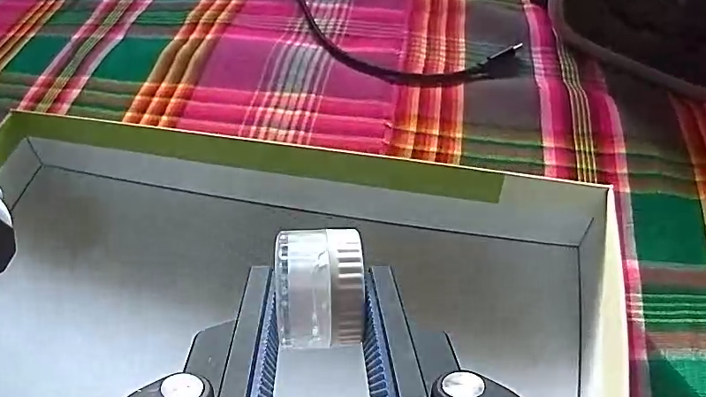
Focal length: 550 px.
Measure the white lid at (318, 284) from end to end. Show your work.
Actual size ≈ 2.5 cm
Opposite edges: (316, 230), (321, 348)
Apparent size = √((321 - 316)² + (348 - 230)²) = 118 px
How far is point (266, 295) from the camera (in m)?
0.102
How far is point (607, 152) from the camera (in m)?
0.212
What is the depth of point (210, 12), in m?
0.308
